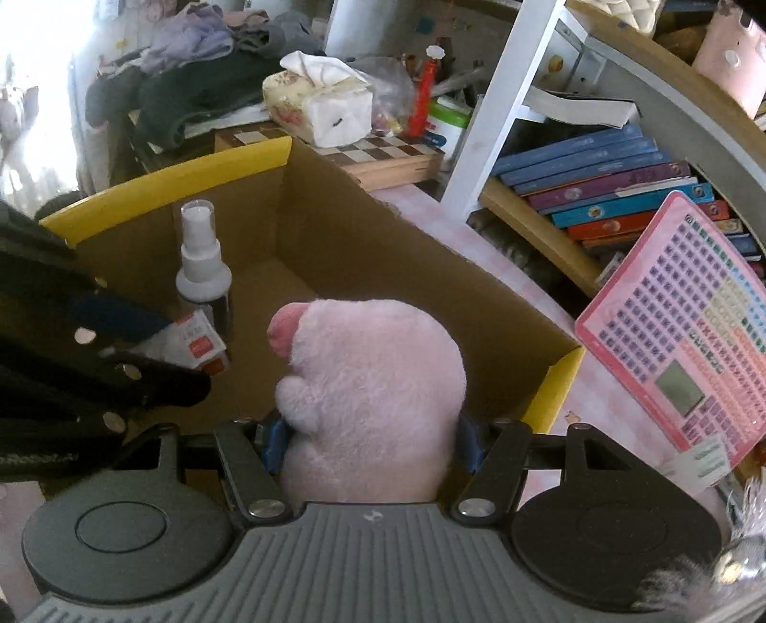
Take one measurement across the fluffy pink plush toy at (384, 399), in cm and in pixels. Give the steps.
True size ≈ 6.2 cm
Edges: (277, 406), (464, 395)
Apparent size = √((464 − 277)² + (406 − 395)²) = 187 px
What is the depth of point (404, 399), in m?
0.106
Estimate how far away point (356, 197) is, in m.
0.217
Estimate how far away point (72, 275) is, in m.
0.104
